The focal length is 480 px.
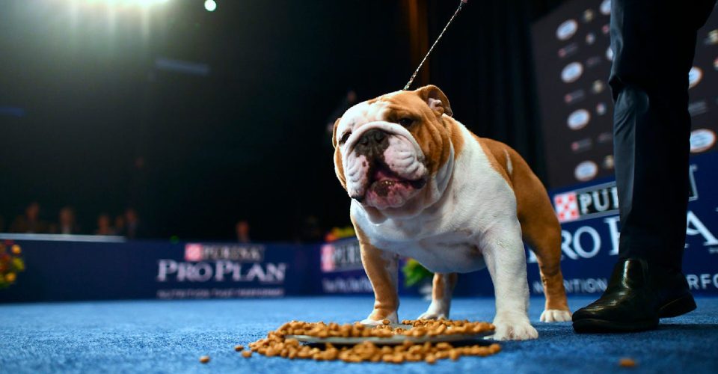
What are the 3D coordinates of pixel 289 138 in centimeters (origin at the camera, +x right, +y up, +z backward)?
(-154, 108, -1070)

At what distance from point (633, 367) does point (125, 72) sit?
970 centimetres

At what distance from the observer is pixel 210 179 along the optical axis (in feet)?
35.0

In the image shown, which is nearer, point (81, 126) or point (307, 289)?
point (307, 289)

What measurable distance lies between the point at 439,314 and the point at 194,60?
7278 mm

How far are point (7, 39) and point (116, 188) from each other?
3.31 m

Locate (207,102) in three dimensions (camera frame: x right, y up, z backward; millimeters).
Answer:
(-3057, 1713, -9680)

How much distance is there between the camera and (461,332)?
102 cm

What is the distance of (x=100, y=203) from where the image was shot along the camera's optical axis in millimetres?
9836

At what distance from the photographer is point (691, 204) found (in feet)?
9.48

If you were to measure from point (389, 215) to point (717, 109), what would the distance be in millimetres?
3289

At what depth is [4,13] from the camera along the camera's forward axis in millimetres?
7074

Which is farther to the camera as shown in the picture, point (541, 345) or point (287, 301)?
point (287, 301)

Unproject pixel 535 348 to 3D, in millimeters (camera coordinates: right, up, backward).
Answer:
(359, -330, -977)

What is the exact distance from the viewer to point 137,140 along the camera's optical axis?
984 cm

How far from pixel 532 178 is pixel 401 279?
3988mm

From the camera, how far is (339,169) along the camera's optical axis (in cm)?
147

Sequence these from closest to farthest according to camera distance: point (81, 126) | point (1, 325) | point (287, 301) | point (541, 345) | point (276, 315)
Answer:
point (541, 345) < point (1, 325) < point (276, 315) < point (287, 301) < point (81, 126)

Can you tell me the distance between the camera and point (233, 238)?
1067 centimetres

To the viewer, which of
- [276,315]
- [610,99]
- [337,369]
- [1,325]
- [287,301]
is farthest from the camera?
[287,301]

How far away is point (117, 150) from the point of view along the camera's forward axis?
32.5 feet

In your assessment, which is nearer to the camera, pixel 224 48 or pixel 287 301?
pixel 287 301

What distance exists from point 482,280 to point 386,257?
3.16m
